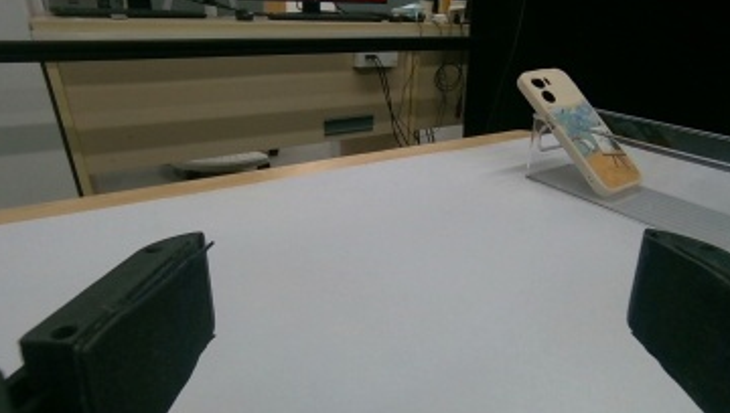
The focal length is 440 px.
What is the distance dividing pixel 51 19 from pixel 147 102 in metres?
0.291

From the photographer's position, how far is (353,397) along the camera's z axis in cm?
21.4

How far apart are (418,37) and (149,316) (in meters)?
1.389

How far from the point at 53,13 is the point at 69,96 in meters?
0.283

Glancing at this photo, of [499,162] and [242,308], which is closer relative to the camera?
[242,308]

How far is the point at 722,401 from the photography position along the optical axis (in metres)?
0.068

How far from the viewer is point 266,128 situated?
1.556 meters

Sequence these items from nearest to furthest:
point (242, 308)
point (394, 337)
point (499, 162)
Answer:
point (394, 337) < point (242, 308) < point (499, 162)

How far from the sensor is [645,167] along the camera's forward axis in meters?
0.469

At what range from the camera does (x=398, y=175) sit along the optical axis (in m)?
0.511

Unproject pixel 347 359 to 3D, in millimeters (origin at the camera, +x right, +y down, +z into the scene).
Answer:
(-9, 84, 238)

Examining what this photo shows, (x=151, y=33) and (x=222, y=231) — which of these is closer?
(x=222, y=231)

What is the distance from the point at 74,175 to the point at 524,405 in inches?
56.38

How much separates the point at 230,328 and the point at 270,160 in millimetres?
2160

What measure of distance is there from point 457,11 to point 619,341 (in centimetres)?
179.9

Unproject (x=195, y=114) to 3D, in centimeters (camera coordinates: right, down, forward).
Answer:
(-53.9, -29.3, 142.0)

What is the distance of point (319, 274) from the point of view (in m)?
0.316

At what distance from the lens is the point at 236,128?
59.18 inches

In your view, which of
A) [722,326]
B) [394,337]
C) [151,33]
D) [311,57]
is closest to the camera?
[722,326]

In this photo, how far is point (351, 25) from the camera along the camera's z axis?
1525 millimetres

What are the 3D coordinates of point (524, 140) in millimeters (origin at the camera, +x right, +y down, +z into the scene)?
(238, -98, 654)

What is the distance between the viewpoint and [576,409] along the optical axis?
0.680ft

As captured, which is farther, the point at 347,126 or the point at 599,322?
the point at 347,126
